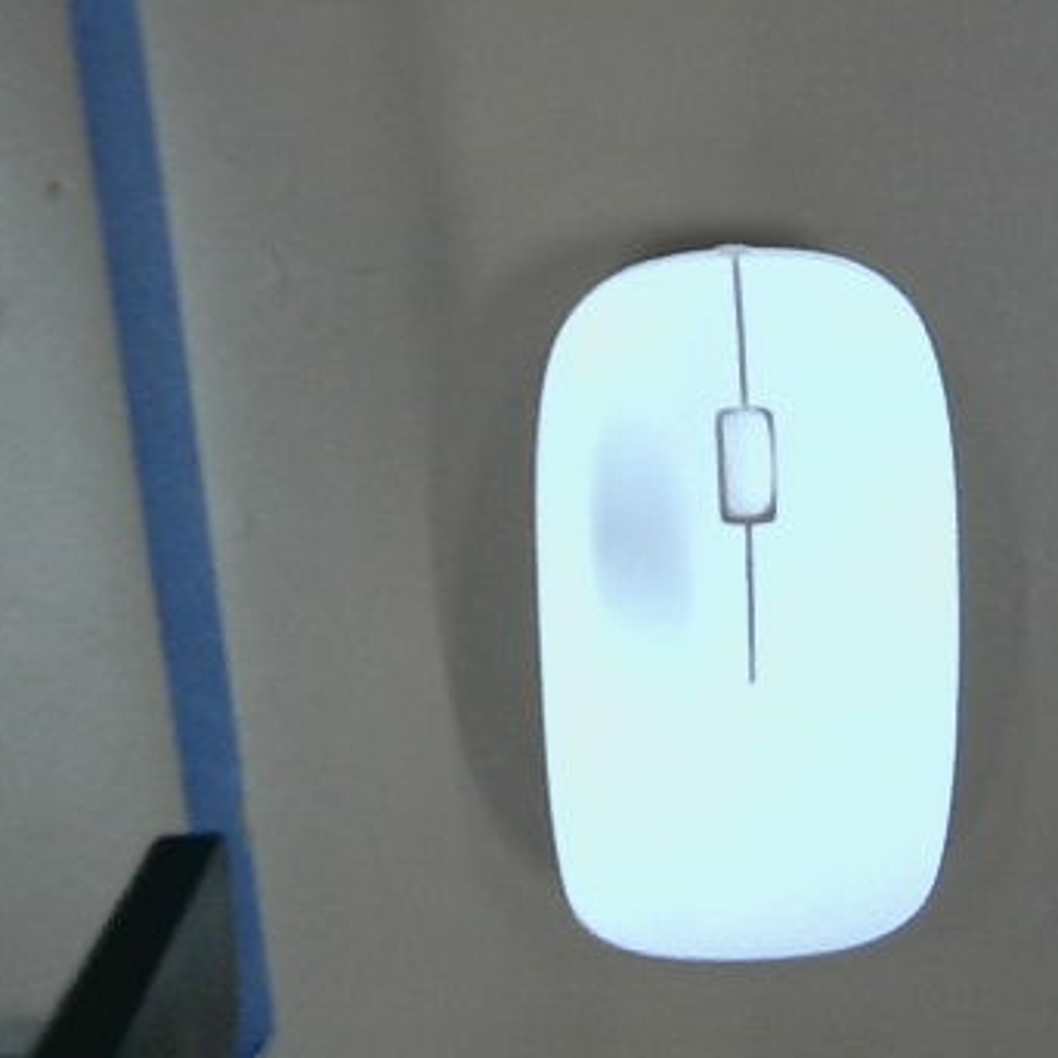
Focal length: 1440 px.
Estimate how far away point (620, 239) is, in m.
0.204
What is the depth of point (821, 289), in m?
0.193
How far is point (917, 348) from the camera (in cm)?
19.3
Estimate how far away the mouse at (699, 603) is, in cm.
19.6
